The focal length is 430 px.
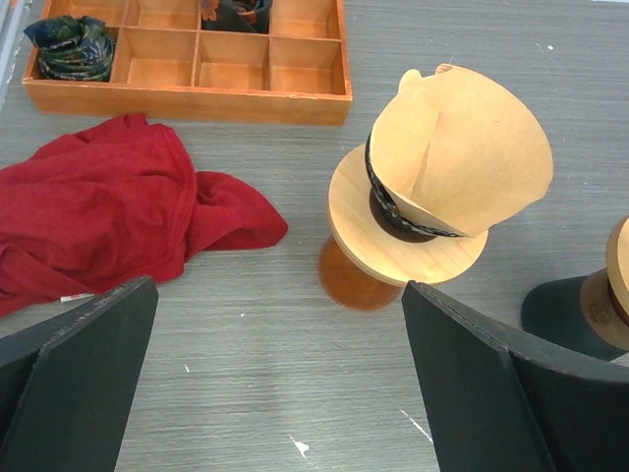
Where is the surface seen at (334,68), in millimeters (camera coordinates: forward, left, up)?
(518, -24, 203)

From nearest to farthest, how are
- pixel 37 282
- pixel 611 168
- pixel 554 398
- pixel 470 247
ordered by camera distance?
1. pixel 554 398
2. pixel 470 247
3. pixel 37 282
4. pixel 611 168

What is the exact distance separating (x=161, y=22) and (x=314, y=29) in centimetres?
19.8

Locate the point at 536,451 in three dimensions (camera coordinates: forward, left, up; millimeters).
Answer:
(75, -38, -37)

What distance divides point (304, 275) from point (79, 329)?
339 mm

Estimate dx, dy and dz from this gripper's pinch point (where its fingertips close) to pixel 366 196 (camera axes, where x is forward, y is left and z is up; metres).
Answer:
(0.163, -0.050, 0.048)

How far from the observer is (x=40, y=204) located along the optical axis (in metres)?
0.345

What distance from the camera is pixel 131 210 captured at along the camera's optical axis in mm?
375

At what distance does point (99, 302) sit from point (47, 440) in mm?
39

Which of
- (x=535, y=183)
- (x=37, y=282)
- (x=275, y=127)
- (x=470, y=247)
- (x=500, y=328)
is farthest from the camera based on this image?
(x=275, y=127)

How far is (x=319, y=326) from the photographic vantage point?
0.409m

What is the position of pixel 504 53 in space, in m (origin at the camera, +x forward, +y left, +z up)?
(0.608, -0.263, 0.253)

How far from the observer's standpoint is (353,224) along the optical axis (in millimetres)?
301

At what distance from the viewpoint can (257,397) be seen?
1.228 ft

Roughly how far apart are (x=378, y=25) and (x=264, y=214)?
0.356 m

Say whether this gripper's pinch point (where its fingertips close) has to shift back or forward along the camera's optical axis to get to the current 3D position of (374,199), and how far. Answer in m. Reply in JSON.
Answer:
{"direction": "forward", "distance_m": 0.147}

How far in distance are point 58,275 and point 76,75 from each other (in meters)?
0.221

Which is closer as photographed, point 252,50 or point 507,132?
point 507,132

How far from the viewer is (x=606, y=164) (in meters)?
0.552

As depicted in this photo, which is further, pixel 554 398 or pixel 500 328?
pixel 500 328

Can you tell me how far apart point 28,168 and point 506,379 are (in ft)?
1.391

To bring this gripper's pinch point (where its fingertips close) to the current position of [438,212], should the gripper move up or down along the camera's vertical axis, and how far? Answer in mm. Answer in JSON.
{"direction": "up", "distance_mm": 35}

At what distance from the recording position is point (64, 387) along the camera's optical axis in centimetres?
8.4

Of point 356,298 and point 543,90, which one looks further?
point 543,90

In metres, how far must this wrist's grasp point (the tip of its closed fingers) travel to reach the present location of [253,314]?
0.265

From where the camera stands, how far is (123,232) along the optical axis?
14.84 inches

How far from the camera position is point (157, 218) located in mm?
380
